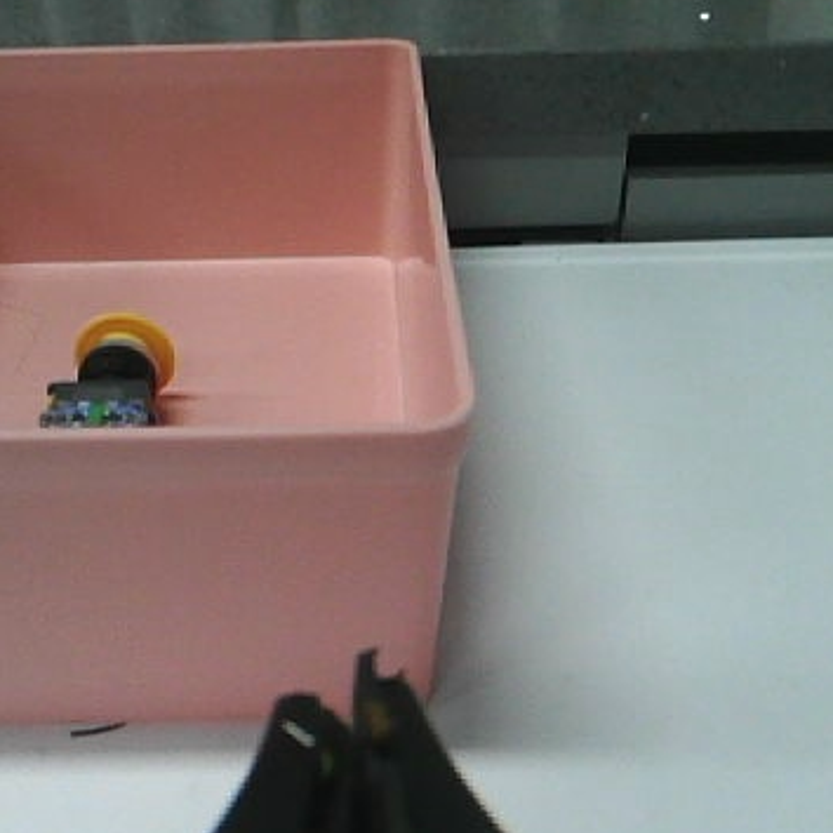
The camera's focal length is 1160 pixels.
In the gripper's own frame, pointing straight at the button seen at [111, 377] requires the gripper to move down.
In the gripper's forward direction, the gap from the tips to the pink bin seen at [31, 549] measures 0.159m.
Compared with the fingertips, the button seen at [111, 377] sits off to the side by 0.084m left.
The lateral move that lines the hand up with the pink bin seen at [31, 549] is 0.076m left.
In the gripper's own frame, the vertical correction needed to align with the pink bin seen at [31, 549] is 0.048m down.
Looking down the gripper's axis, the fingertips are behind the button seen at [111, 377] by 0.309m.
